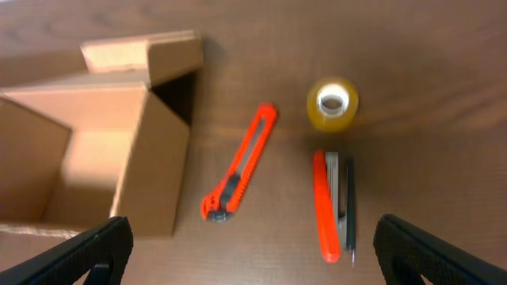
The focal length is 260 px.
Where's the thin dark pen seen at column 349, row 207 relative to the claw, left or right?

right

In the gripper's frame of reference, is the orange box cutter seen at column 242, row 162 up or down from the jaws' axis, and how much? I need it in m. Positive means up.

-0.073

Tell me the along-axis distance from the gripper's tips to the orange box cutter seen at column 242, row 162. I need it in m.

0.186

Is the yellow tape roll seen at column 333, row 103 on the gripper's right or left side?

right

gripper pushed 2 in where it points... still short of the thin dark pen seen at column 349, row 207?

Yes

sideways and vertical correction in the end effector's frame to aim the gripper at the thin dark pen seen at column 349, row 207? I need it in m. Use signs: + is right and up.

(0.097, -0.095)

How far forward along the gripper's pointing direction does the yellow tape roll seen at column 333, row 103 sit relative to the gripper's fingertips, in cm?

21.7

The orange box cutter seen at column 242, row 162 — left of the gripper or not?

Yes

